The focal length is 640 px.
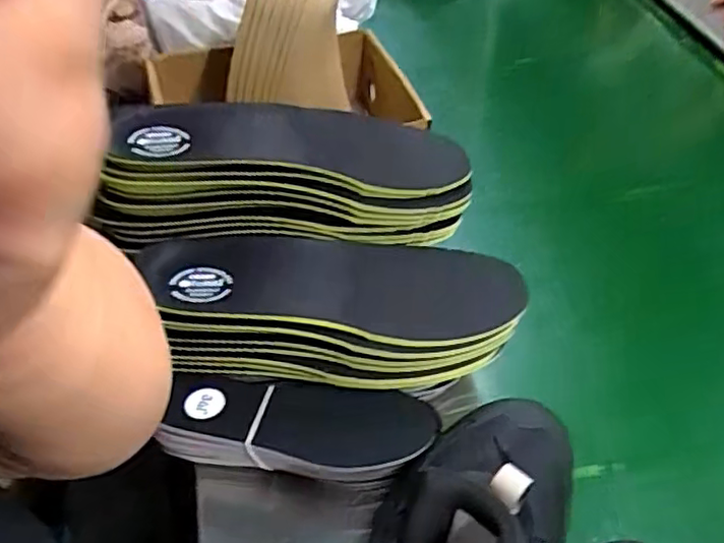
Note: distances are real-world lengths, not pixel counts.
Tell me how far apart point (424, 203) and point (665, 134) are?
0.94 m

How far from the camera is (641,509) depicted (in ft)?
1.63

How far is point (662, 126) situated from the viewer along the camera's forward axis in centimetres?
125.7

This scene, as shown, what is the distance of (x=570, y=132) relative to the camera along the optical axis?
3.997ft

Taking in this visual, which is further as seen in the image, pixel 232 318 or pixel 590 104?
pixel 590 104

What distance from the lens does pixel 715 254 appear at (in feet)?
2.32

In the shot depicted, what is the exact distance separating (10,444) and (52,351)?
0.243 feet

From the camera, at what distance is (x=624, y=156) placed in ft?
4.15

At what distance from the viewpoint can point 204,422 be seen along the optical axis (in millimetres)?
469

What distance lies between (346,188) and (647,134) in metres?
0.97

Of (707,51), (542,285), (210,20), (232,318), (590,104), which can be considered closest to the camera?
(232,318)

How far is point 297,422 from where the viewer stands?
473mm

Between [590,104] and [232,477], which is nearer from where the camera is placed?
[232,477]

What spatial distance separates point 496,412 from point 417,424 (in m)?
0.06

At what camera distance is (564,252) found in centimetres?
68.6

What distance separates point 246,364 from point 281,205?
12.5 cm

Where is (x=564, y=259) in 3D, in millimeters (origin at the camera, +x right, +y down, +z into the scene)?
(218, -13, 681)

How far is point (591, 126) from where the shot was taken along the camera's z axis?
1236mm

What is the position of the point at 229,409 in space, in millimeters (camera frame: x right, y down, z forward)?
(-97, 101, 475)

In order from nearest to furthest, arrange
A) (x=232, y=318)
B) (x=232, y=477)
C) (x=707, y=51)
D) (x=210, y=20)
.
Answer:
(x=232, y=318) → (x=232, y=477) → (x=210, y=20) → (x=707, y=51)

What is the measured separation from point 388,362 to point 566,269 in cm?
29.7

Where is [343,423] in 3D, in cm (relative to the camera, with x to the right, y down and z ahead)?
(-1.4, 11.3, 47.6)

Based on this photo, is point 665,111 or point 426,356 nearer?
point 426,356
